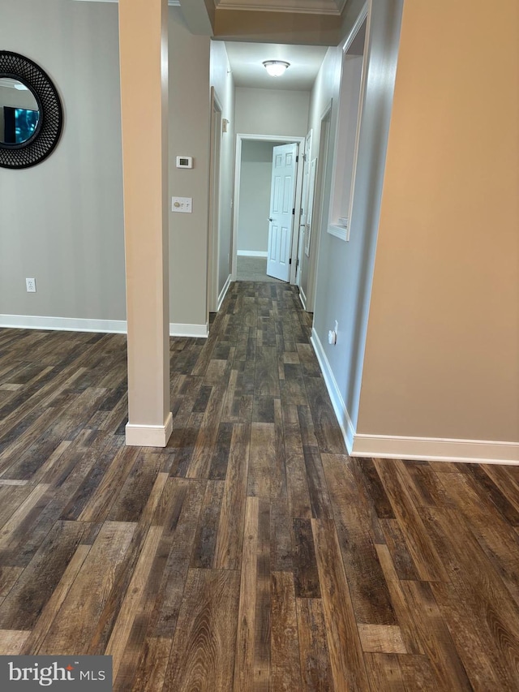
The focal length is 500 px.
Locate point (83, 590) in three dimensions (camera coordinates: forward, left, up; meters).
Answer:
(1.62, 0.57, -0.79)

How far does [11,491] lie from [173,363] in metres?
1.79

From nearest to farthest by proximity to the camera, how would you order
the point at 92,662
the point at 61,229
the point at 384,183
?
the point at 92,662
the point at 384,183
the point at 61,229

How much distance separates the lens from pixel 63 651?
4.59 ft

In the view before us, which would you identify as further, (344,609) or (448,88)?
(448,88)

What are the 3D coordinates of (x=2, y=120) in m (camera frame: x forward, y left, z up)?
(3.99, 2.05, 1.80)

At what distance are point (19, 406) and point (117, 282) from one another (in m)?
1.72

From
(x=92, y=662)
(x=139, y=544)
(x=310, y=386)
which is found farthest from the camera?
(x=310, y=386)

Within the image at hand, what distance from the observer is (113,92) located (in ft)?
13.2

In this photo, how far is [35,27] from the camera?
3904 mm

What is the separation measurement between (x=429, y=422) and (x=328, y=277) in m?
1.64

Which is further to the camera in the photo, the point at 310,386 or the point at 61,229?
the point at 61,229

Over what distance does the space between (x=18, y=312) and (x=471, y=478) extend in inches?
153

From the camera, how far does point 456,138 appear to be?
220 centimetres

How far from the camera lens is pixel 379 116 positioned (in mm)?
2443

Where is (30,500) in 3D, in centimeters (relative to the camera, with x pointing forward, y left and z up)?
(207, 95, -64)

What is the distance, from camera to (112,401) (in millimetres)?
3074

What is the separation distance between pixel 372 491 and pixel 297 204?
19.0ft

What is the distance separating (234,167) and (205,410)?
5.02 meters

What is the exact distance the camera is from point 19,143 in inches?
160

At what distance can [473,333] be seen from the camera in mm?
2434

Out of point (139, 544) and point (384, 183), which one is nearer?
point (139, 544)

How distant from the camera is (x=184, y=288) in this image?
14.7ft
